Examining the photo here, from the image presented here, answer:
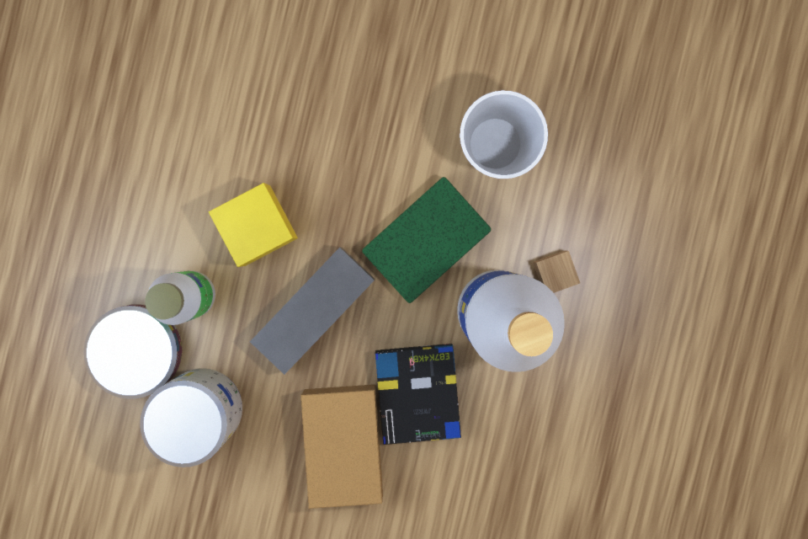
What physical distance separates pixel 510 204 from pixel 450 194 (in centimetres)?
6.4

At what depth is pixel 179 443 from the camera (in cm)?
104.3

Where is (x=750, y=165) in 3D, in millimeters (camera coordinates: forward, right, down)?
(1148, 324, -97)

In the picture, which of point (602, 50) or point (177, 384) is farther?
point (602, 50)

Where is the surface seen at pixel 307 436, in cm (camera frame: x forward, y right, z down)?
(110.7, -8.7, 15.0)

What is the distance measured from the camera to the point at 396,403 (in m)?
1.124

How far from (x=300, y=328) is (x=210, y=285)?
0.313ft

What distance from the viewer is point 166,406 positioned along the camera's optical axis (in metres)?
1.043

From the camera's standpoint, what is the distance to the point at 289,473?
115.5 cm

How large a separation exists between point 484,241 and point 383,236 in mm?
98

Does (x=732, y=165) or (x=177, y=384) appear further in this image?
(x=732, y=165)

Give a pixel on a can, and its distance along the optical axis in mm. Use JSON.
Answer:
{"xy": [131, 352], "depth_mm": 1117}

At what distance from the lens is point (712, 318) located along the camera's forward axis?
1152mm

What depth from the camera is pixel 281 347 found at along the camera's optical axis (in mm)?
1114

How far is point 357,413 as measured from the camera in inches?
43.57

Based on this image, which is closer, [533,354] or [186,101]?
[533,354]

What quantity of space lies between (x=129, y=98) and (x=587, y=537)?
595 millimetres

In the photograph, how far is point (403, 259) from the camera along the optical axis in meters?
1.123
